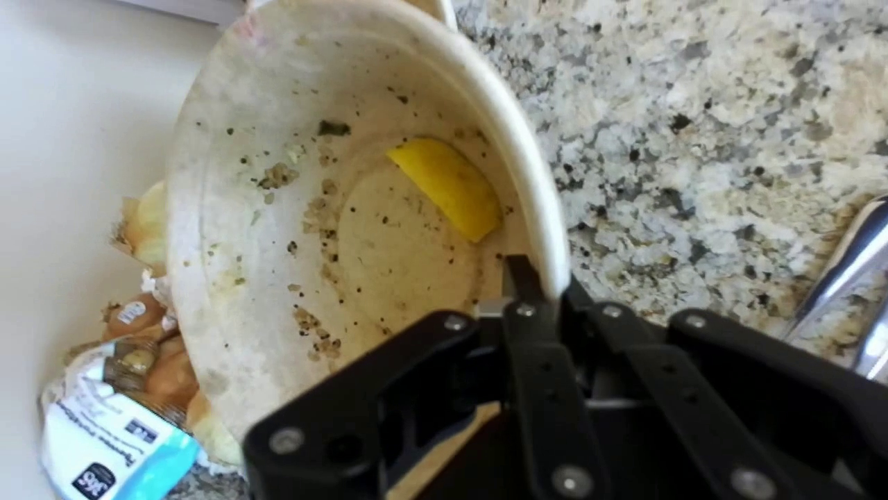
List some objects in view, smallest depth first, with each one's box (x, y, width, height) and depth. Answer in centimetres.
1. yellow lemon wedge: [386, 138, 116, 105], 22.4 cm
2. shiny metal utensil: [781, 194, 107, 148], 23.8 cm
3. yellow onion: [113, 181, 53, 96], 43.2 cm
4. blue white plastic package: [40, 342, 160, 158], 43.6 cm

